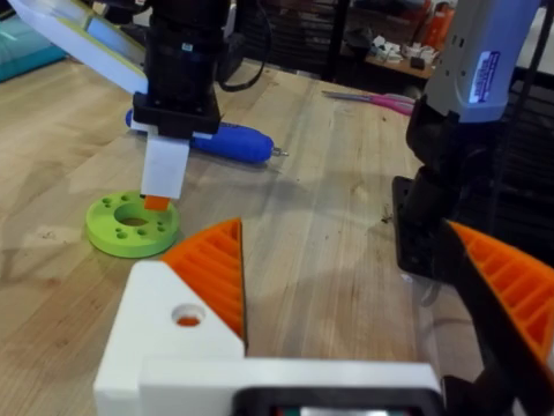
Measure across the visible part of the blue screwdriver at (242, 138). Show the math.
Real span ≈ 4.4 cm
Edges: (237, 159), (245, 127)
Span in pixels = √((245 − 237)² + (159 − 127)²) = 33 px
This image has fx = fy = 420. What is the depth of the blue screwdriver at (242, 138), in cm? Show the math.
Depth = focal length × real span ÷ span in pixels = 420 × 4.4 ÷ 33 = 56.0 cm
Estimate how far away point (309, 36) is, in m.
1.841
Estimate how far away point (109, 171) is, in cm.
50.5
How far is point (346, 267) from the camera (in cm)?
43.1
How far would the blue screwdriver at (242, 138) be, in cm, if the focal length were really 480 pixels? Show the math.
Depth = focal length × real span ÷ span in pixels = 480 × 4.4 ÷ 33 = 64.0 cm
